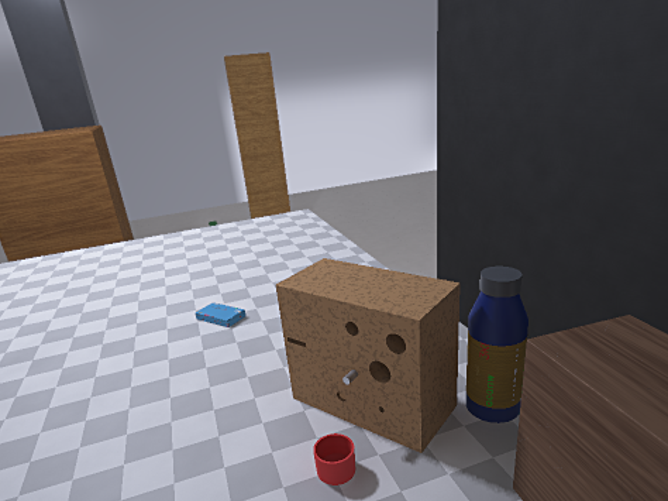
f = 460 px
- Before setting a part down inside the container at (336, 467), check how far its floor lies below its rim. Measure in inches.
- ~0.7 inches
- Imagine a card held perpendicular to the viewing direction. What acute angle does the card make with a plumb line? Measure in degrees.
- ~20 degrees
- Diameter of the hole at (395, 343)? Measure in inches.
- ~0.7 inches
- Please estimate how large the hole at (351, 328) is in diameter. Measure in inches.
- ~0.5 inches
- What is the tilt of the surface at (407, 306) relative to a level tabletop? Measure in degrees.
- ~0 degrees
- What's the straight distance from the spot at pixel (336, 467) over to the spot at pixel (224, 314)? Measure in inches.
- ~12.3 inches
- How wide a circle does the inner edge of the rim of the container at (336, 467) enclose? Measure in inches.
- ~1.1 inches
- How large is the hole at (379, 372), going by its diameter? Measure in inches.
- ~0.8 inches
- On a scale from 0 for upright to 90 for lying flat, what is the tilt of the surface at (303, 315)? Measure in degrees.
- ~0 degrees
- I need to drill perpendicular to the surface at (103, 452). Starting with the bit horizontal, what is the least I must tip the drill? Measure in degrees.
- ~90 degrees
